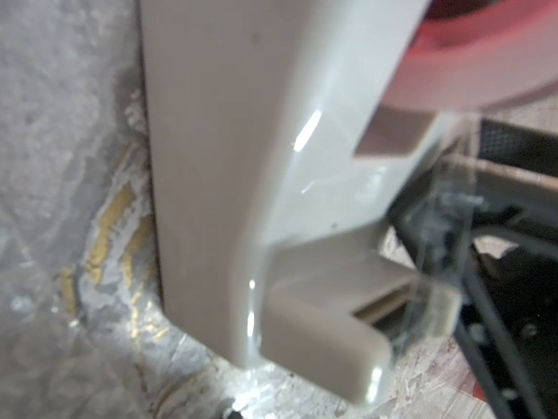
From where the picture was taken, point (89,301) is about 5.4 centimeters away.
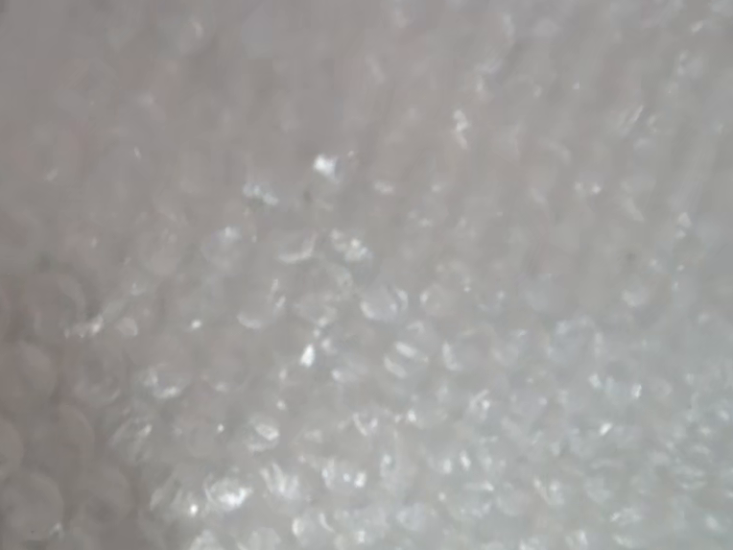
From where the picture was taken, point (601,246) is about 15.2 centimeters away.
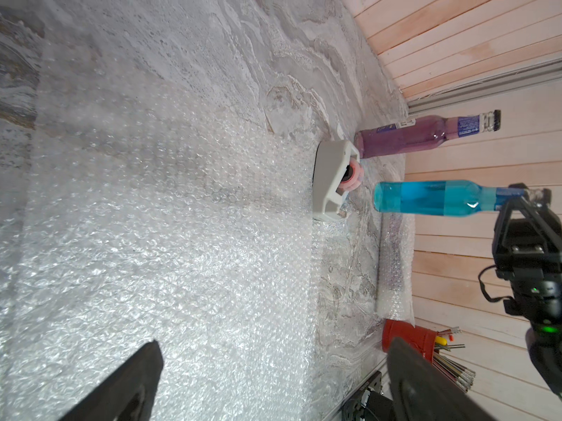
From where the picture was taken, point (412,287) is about 76.9 centimeters away.
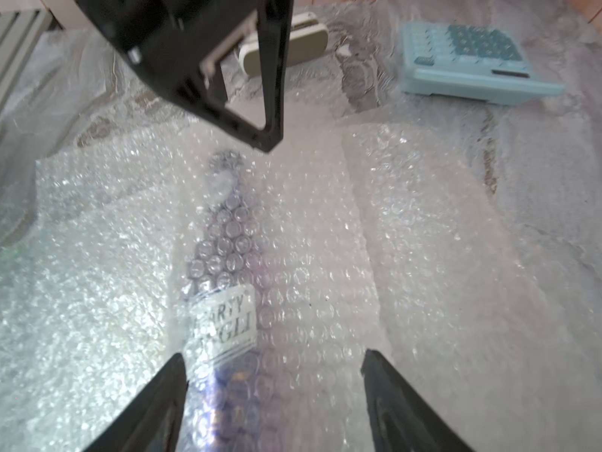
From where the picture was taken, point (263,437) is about 14.7 centimeters away.
